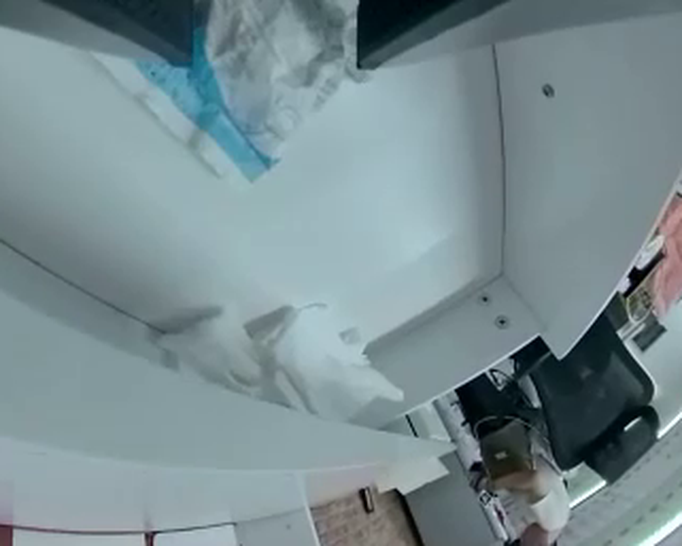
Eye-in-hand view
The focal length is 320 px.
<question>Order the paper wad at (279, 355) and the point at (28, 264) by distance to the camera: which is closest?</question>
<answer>The point at (28, 264).</answer>
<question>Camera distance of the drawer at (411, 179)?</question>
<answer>8 inches.</answer>
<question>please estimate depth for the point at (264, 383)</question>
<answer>10 inches.</answer>
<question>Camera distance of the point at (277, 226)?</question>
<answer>7 inches.</answer>
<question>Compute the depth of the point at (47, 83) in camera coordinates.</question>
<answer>3 inches.</answer>
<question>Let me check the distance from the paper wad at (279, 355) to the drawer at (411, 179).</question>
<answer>6 inches.</answer>
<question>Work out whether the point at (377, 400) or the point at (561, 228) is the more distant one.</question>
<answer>The point at (377, 400).</answer>
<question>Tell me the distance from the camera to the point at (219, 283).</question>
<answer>8 inches.</answer>
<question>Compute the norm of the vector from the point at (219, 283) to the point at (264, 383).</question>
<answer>4 inches.</answer>
